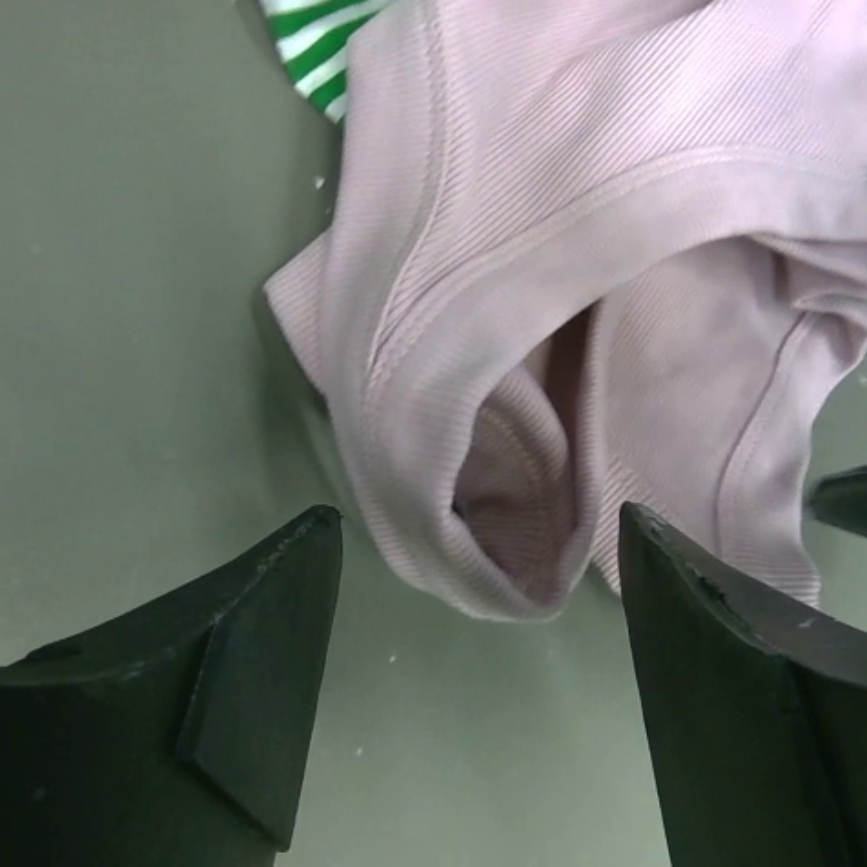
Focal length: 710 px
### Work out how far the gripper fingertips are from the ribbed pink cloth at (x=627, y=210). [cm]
8.7

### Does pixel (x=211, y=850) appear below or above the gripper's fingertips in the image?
below

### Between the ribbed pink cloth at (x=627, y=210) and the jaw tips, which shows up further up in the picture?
the ribbed pink cloth at (x=627, y=210)

